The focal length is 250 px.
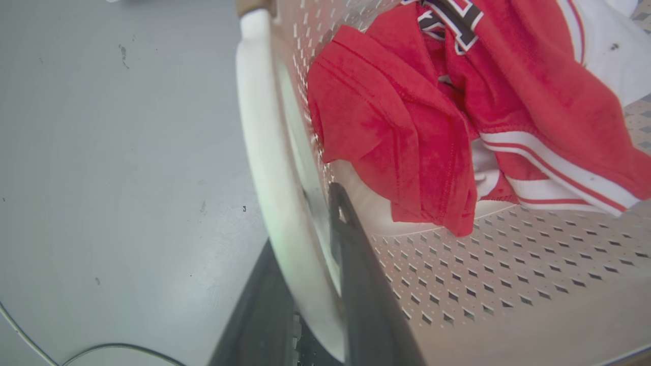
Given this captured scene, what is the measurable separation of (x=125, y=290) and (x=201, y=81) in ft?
1.327

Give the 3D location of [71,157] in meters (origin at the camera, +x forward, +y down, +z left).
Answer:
(0.421, -0.032, 0.451)

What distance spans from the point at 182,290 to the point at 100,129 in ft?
1.051

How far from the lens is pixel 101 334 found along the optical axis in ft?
1.452

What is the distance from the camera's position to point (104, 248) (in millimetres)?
434

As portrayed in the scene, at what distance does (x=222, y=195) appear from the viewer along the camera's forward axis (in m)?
0.435

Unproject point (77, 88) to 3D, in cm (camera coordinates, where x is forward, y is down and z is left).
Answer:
(41.4, -15.2, 43.6)

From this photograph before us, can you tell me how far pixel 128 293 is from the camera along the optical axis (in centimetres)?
44.2

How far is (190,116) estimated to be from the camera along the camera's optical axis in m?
0.425

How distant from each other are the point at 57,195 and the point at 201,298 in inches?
12.65

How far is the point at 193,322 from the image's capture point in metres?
0.449

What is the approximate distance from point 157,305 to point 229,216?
218 mm

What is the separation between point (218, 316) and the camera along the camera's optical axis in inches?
17.80

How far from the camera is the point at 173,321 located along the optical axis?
447mm

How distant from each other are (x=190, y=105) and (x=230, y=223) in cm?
21.6

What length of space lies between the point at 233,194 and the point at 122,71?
0.285 meters

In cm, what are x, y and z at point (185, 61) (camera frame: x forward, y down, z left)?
(41.8, -19.5, 23.9)

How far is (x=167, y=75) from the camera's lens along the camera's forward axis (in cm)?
41.8
